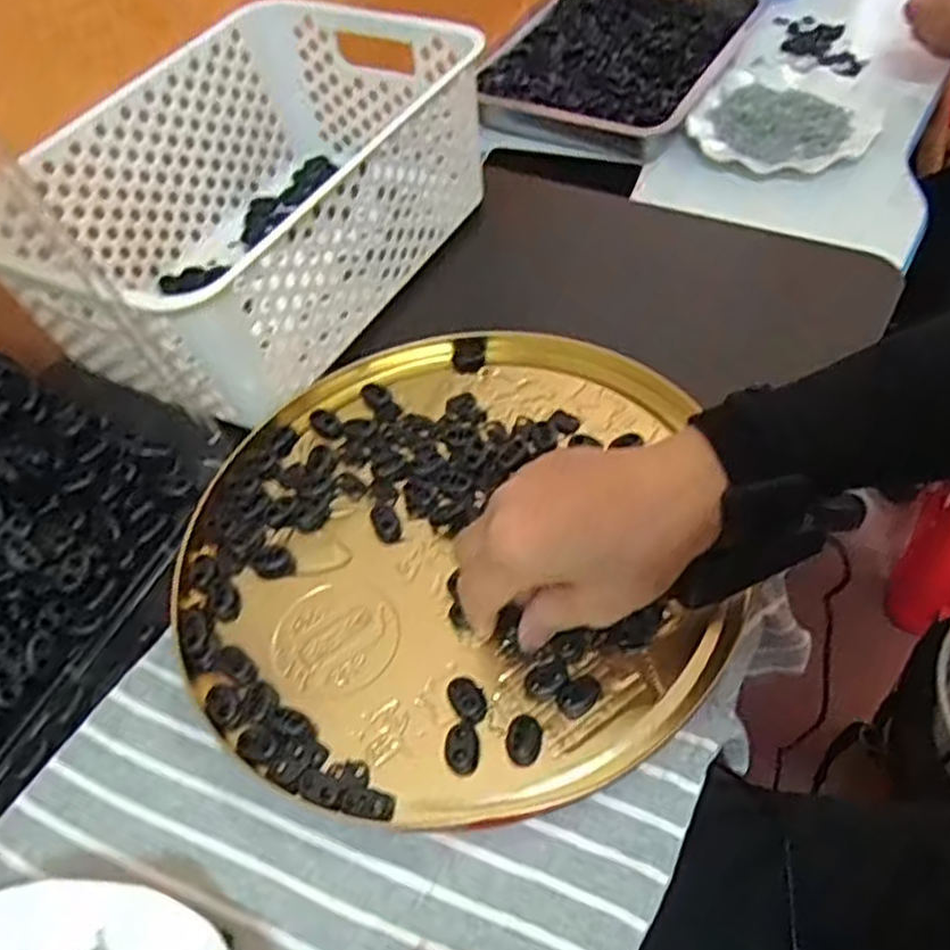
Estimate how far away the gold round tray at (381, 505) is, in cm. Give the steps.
Edge pixels: (170, 603), (750, 603)
Physical span ≈ 31.0 cm
Span in pixels = 750 − 170 = 580 px
Focal length ≈ 830 px
Distance from the camera = focal length × physical span ÷ span in pixels = 830 × 31.0 ÷ 580 = 44.4 cm
